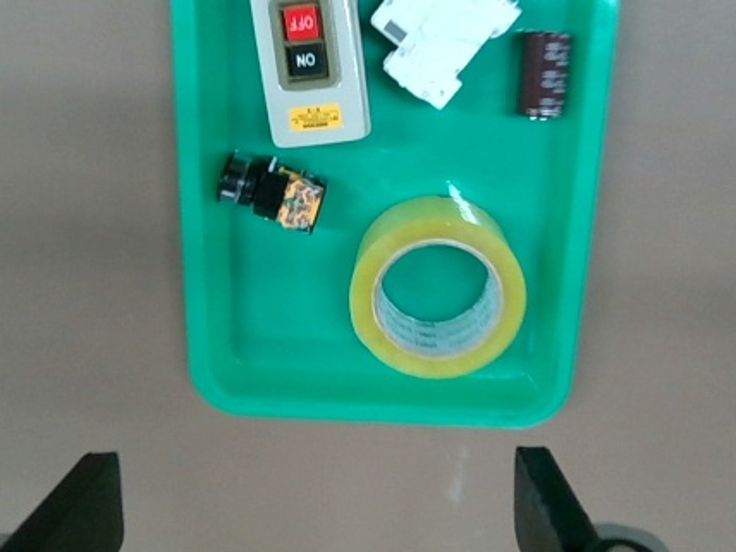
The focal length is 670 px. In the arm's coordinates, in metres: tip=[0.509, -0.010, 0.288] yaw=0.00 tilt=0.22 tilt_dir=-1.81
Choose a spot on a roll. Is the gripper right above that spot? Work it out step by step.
Roll: pixel (451, 348)
Spot straight below the gripper: (369, 174)
Error right in the image ≈ 0.054 m
Error up in the image ≈ -0.108 m
Image right, in the arm's axes = (cos(yaw), sin(yaw)) = (cos(0.00), sin(0.00)) = (1.000, 0.000)
Image up, in the arm's axes = (-sin(yaw), cos(yaw)) = (0.000, 1.000)
Move = error right · image right + error up · image up = 0.054 · (1.000, 0.000) + (-0.108) · (0.000, 1.000) = (0.054, -0.108) m
New position = tip + move = (0.509, -0.010) + (0.054, -0.108) = (0.563, -0.118) m
Distance to move = √(0.054² + (-0.108)²) = 0.121 m
Lined up (within 0.02 m)? 0.121 ≥ 0.02, so no
